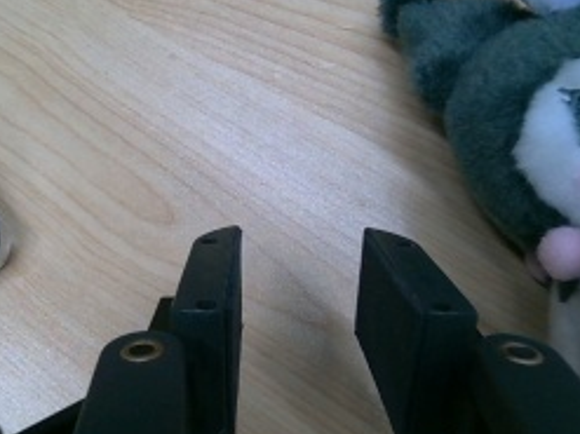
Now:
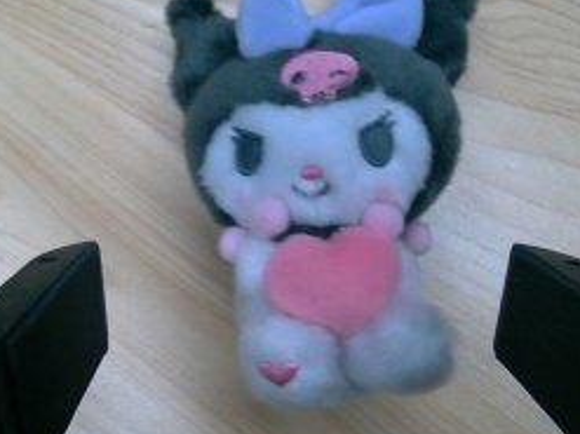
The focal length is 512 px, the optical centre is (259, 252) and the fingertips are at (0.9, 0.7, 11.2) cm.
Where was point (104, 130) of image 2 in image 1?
[303, 141]
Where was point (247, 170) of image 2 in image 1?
out of view
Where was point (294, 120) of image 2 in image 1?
out of view
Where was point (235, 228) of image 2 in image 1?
[569, 229]
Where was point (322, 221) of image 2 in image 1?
out of view
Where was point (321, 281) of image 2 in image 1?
out of view
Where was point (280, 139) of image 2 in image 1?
out of view
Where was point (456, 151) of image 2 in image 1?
out of view
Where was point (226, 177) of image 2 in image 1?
[564, 152]
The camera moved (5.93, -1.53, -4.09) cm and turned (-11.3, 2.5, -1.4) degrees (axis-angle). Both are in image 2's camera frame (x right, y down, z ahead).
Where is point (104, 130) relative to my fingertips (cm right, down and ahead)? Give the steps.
Match in image 1: (303, 141)
Lens distortion: small
Corrected for the turn = (303, 141) rotated by (11.3, -2.5, 1.4) degrees = (287, 30)
Shift in x = 287 - 104 = 183 px
Pixels from centre = 287 - 259 = 28 px
Depth = (focal length × move right - pixels from centre × move ahead) / shift = (512 × 5.93 - 28 × (-4.09)) / 183 = (3036.16 - (-114.52)) / 183 = 3150.68 / 183 = 17.2 cm
Right of the camera = (x - centre x) × depth / focal length = (104 - 259) × 17.2 / 512 = -5.2 cm
Down from the camera = (y - centre y) × depth / focal length = (130 - 252) × 17.2 / 512 = -4.1 cm
Offset = (right, down, depth) - fingertips = (-5.2, -4.1, 17.2) - (0.9, 0.7, 11.2) = (-6.1, -4.8, 6.0) cm
Would the fingertips close on that exact spot? no
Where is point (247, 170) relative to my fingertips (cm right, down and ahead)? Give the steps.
Match in image 1: out of view, so can't triangulate
Depth ≈ 12.7 cm
Right of the camera = (x - centre x) × depth / focal length = (247 - 259) × 12.7 / 512 = -0.3 cm
Down from the camera = (y - centre y) × depth / focal length = (170 - 252) × 12.7 / 512 = -2.0 cm
Offset = (right, down, depth) - fingertips = (-0.3, -2.0, 12.7) - (0.9, 0.7, 11.2) = (-1.2, -2.7, 1.5) cm
Would the fingertips close on that exact spot? no
